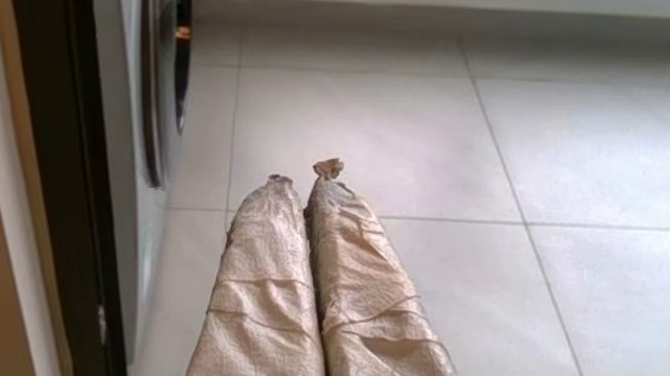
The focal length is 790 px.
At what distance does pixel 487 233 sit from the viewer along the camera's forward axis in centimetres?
164.8

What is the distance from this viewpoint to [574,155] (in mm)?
1877

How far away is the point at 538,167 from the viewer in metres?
1.83

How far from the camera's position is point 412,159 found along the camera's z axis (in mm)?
1825

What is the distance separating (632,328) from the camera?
1.48m

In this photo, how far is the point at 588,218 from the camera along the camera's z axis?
1706 mm

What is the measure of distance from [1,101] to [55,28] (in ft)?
0.22

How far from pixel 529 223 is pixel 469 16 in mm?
856

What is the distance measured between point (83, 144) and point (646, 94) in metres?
1.75

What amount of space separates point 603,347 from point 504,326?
0.563ft

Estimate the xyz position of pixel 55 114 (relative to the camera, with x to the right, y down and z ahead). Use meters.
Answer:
(-0.226, -0.059, 0.616)

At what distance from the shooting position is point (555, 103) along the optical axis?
2.03 m

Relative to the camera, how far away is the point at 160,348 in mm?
1343

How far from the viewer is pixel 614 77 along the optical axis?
2136mm

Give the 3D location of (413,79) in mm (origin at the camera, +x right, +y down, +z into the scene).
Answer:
(190, -271, 2077)

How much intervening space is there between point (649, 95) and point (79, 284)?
1.73 metres

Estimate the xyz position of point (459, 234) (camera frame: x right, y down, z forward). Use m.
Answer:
(0.244, 0.099, 1.634)

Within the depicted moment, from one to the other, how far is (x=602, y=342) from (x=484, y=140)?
613 mm
